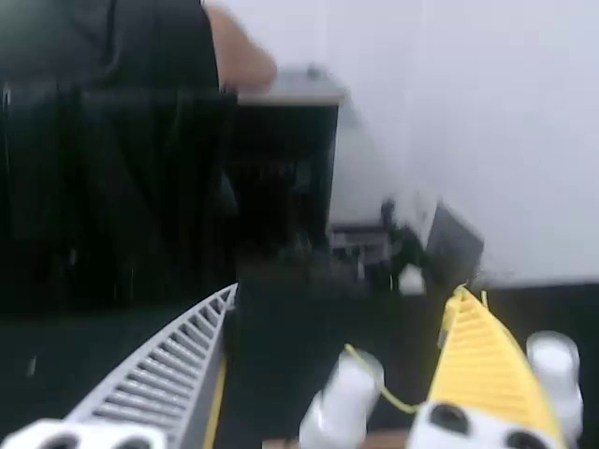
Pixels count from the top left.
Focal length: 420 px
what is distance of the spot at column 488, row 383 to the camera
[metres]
Around 0.086 m
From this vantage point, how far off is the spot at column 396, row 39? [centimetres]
Around 141.1 cm
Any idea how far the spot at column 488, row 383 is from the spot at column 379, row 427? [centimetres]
Around 24.7 cm
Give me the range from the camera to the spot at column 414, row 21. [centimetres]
Around 137.7 cm
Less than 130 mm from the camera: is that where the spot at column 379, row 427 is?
No
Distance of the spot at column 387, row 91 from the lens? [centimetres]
Around 148.3 cm
